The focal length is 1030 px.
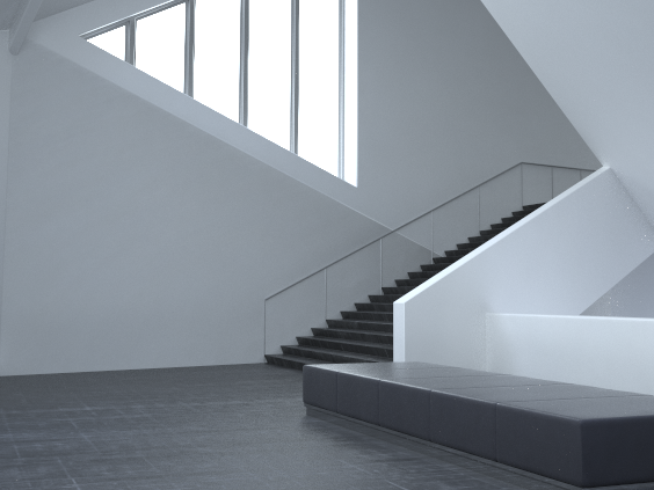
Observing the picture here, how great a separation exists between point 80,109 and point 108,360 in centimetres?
461

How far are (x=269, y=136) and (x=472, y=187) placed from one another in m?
5.46

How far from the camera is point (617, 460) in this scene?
681cm

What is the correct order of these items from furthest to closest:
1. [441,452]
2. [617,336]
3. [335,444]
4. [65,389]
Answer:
[65,389]
[617,336]
[335,444]
[441,452]

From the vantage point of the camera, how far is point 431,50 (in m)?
24.0

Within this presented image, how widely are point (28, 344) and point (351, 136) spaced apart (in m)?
8.33

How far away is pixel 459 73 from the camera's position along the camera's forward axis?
24.5 metres

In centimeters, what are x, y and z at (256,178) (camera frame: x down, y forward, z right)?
(-136, 2110, -142)

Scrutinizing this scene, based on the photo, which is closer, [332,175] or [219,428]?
[219,428]

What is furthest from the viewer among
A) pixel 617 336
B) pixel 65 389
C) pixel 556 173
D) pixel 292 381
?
pixel 556 173

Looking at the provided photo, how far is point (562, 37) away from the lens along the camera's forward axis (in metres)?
15.3

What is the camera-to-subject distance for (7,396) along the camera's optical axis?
14.5 metres

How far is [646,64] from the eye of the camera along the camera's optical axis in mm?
13968

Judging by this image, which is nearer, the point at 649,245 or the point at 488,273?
the point at 488,273

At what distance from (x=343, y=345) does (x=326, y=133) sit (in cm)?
592

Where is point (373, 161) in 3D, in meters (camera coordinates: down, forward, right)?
(-1.87, 22.87, 1.05)

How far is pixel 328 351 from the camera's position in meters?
19.0

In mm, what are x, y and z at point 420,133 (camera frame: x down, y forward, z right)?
(-2586, 23699, 2169)

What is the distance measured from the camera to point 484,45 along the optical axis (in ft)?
82.0

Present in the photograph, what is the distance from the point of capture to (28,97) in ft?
60.5

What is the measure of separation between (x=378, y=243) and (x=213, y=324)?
443 cm

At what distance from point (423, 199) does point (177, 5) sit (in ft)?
23.3

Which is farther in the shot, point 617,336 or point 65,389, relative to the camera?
point 65,389
